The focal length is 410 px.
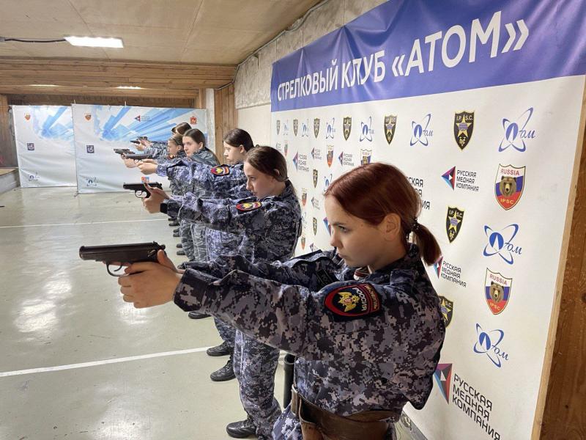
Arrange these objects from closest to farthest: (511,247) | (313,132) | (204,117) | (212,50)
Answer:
(511,247) → (313,132) → (212,50) → (204,117)

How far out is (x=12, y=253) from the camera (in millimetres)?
5176

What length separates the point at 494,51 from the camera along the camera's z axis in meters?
1.58

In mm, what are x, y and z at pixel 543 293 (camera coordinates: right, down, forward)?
(867, 255, 1412)

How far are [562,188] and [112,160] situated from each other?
9735 mm

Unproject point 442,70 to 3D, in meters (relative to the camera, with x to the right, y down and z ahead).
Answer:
(0.69, -0.69, 1.89)

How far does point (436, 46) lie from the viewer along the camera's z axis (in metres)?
1.91

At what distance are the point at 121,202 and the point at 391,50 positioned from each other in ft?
24.8

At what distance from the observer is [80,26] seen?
4.58 meters

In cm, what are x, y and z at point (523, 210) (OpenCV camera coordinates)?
(84, -3, 149)

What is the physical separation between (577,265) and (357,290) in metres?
0.75

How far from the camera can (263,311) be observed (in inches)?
32.4

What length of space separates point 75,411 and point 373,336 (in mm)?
2227

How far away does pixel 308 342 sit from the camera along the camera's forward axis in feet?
2.67

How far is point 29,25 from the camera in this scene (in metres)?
4.52

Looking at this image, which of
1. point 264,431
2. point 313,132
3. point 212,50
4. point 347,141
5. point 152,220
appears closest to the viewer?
point 264,431

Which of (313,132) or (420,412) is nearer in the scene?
(420,412)

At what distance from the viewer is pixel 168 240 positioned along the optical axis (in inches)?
233

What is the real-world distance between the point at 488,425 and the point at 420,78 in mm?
1612

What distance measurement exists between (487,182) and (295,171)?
2.52 meters

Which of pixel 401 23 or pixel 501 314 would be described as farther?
pixel 401 23

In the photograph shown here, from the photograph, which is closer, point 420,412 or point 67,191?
point 420,412

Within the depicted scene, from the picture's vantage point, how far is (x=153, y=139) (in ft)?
32.1
